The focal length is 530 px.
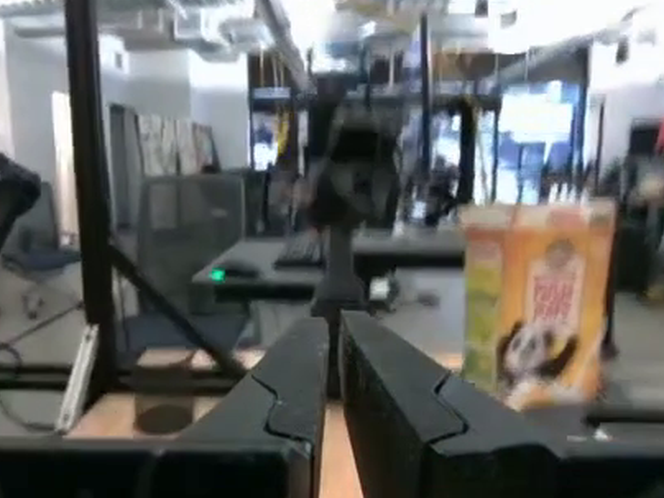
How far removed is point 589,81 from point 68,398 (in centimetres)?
513.1

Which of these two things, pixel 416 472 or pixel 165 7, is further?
pixel 165 7

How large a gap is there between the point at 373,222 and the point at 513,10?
5.116 metres

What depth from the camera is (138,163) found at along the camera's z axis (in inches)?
204.04

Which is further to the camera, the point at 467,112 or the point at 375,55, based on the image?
the point at 375,55

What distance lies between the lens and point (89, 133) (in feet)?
2.385

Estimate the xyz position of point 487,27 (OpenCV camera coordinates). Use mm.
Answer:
(1407, -2030, 4916)

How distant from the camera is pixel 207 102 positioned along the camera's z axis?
506.7cm

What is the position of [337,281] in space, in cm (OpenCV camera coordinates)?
(0.6, 4.8, 79.5)

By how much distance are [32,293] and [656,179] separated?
207.90 inches

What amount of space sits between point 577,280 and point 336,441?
35.4cm

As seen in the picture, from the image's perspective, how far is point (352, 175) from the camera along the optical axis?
549 mm

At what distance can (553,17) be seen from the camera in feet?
15.713

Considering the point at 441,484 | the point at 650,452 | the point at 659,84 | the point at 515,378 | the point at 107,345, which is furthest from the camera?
the point at 659,84

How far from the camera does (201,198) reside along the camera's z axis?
89.30 inches

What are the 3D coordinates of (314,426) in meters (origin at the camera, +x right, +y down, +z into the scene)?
(-0.002, 0.021, 0.063)

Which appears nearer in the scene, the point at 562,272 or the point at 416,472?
the point at 416,472

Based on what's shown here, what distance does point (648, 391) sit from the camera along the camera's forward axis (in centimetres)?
281.0

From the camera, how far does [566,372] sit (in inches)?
26.58

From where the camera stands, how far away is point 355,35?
198.02 inches

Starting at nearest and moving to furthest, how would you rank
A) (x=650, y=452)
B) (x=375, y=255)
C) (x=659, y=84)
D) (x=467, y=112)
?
1. (x=650, y=452)
2. (x=375, y=255)
3. (x=467, y=112)
4. (x=659, y=84)

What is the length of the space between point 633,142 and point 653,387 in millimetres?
2675

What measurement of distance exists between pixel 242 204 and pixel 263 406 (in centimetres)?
226.5
